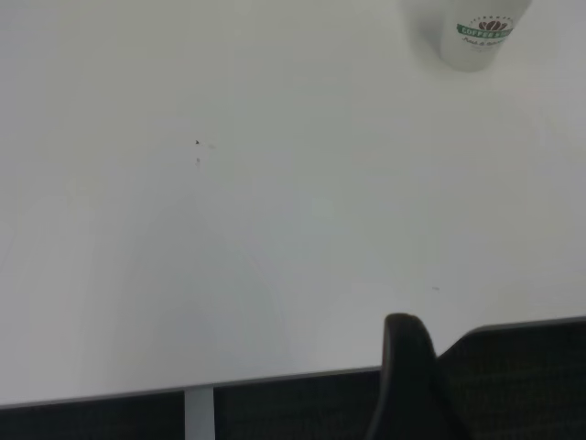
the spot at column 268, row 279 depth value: 49.9 centimeters
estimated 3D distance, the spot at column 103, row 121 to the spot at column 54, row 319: 20.5 centimeters
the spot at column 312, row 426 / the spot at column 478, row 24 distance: 110.5 centimeters
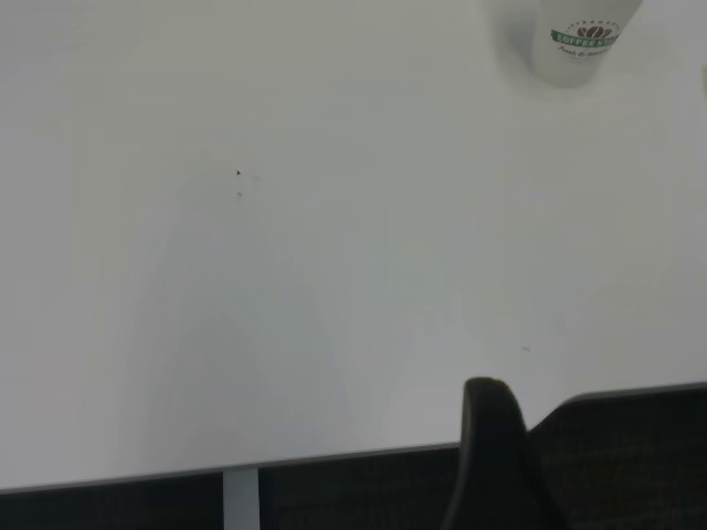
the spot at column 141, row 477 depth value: 45.5 centimeters
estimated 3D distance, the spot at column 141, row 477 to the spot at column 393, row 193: 28.4 centimeters
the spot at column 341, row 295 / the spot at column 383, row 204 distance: 8.8 centimeters
